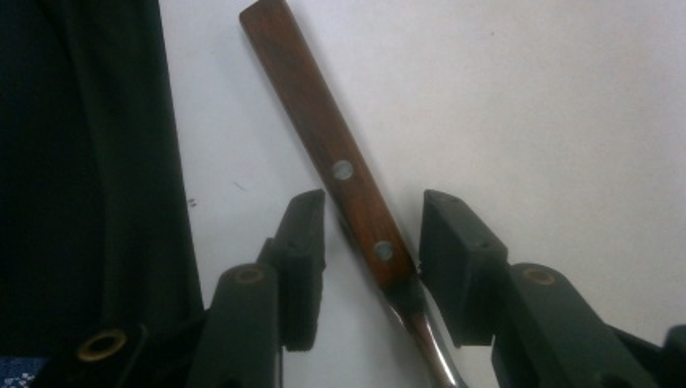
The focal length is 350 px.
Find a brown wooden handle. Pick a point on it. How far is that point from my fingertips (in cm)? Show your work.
Where the fingertips would meet: pixel (370, 214), depth ≈ 11.2 cm
Brown wooden handle: pixel (271, 26), depth ≈ 11.2 cm
Ahead = object depth - fingertip depth = 11.2 - 11.2 = 0.0 cm
Right of the fingertips ≈ -3.2 cm
Down from the fingertips ≈ -6.0 cm
Total distance = sqrt(ahead^2 + right^2 + down^2) = sqrt(0.0^2 + (-3.2)^2 + (-6.0)^2) = 6.8 cm
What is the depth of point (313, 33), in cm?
12.0
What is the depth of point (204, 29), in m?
0.122
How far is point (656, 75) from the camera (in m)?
0.113
